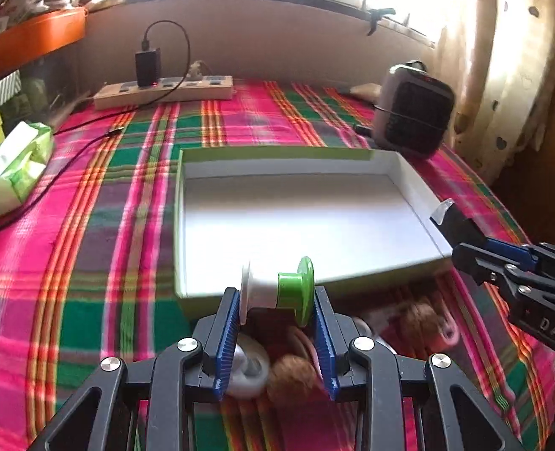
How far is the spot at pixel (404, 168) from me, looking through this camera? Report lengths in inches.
Approximately 10.6 inches.
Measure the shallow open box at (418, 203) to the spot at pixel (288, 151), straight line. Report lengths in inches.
Approximately 5.9 inches.
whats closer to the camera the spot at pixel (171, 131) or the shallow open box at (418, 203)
The shallow open box at (418, 203).
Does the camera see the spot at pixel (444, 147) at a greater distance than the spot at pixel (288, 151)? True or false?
True.
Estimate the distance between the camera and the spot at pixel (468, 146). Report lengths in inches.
Approximately 28.5 inches.
